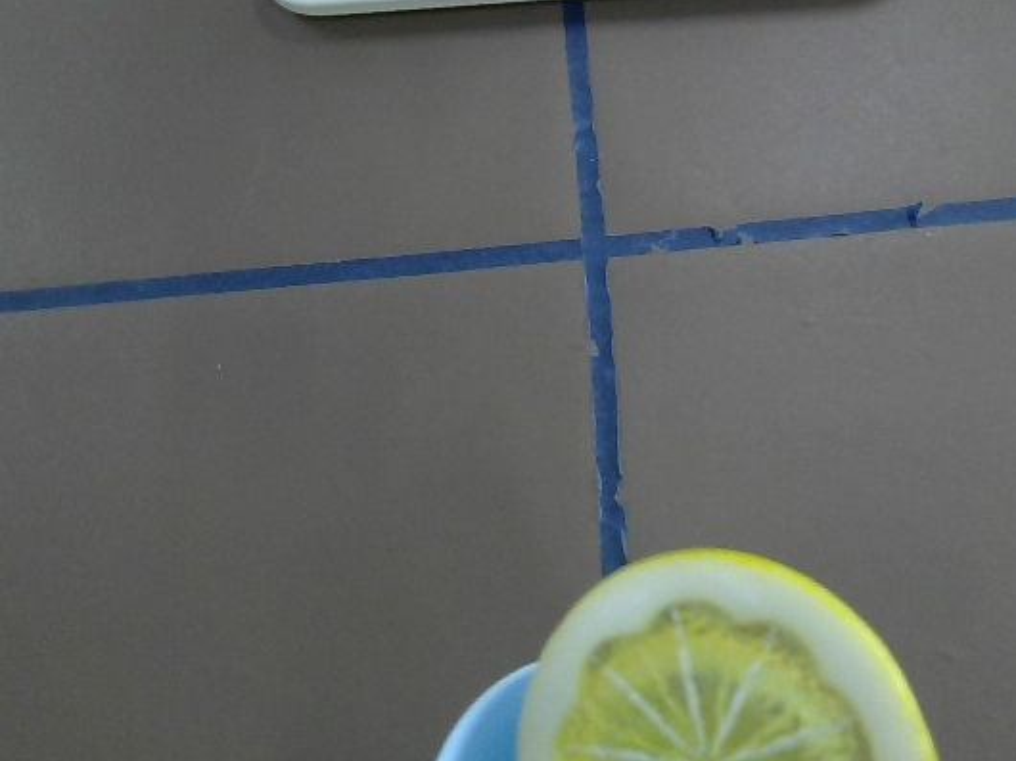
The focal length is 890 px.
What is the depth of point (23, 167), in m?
0.391
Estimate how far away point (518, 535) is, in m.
0.315
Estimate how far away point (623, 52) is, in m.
0.394
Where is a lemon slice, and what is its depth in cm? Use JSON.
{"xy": [710, 689], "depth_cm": 16.1}
